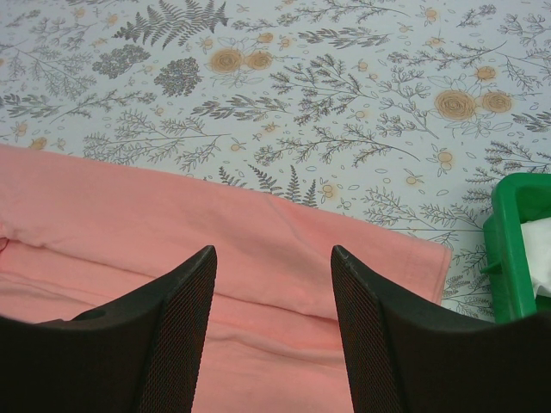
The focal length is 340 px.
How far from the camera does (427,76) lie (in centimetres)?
36.3

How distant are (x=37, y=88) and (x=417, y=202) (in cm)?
46.9

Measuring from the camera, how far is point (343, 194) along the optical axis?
1.040 feet

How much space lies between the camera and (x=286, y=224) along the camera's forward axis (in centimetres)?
29.4

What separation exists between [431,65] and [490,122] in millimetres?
91

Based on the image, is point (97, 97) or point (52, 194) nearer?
point (52, 194)

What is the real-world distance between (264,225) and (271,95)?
0.529 ft

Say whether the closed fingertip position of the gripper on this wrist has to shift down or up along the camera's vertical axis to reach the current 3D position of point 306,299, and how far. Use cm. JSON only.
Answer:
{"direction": "down", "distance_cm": 5.3}

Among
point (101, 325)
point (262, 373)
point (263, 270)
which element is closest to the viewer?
point (101, 325)

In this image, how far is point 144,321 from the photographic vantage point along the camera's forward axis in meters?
0.072

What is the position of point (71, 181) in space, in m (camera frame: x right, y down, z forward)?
(-0.211, -0.030, 0.348)

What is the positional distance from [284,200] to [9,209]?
271 millimetres

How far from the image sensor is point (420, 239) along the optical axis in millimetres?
278

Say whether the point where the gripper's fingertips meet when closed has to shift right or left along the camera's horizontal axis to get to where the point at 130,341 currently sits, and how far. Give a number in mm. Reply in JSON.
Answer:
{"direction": "left", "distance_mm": 27}

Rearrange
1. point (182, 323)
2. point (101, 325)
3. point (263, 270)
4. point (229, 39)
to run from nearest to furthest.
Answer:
point (101, 325), point (182, 323), point (263, 270), point (229, 39)

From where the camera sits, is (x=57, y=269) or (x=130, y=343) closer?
(x=130, y=343)

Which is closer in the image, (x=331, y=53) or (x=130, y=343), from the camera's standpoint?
(x=130, y=343)

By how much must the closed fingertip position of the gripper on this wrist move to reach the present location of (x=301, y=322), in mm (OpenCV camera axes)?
(22, 71, 123)

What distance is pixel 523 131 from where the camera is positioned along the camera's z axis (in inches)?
12.74

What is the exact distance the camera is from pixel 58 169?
35.5 cm

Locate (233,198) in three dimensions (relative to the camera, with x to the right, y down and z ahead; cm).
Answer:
(-3.9, -1.1, 31.3)

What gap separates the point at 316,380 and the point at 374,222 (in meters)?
0.140

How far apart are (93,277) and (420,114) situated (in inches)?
13.95

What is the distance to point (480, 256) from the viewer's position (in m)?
0.280

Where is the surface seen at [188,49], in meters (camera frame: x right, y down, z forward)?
(-0.109, -0.201, 0.420)

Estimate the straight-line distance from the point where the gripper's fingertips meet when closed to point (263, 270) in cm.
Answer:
14.3

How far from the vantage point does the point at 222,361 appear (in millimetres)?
264
